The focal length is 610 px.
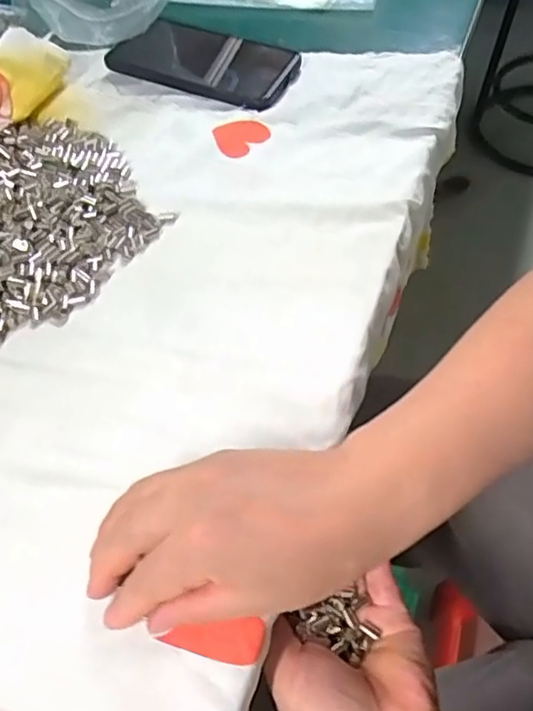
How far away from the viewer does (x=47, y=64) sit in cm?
52.2

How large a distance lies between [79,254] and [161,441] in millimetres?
156

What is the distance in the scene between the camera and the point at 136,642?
0.274 metres

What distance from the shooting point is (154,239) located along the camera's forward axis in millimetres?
421

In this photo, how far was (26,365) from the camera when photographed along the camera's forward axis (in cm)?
37.0

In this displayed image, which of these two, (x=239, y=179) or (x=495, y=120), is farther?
(x=495, y=120)

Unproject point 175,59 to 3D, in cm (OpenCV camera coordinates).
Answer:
(-8.7, -28.3, 58.0)

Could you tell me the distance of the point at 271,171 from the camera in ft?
1.504

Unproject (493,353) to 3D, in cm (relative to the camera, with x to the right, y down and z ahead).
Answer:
(10.2, -0.1, 27.4)

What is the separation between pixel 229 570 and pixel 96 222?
27.9cm

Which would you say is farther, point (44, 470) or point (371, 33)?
point (371, 33)

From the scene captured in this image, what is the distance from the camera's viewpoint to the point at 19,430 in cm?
34.5

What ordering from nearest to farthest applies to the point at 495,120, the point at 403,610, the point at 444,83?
the point at 403,610
the point at 444,83
the point at 495,120

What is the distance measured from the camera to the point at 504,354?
0.270 meters

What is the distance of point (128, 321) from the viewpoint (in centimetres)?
38.0

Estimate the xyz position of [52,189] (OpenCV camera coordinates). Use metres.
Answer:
(-0.154, -0.120, 0.443)

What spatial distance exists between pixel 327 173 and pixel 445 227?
1079mm

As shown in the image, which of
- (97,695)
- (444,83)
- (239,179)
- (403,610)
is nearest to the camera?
(97,695)

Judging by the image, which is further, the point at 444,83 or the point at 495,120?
the point at 495,120

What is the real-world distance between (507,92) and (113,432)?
5.900ft

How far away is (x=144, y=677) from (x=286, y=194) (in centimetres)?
31.1

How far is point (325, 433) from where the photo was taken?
32.7 cm

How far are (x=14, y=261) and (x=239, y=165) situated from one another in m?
0.179
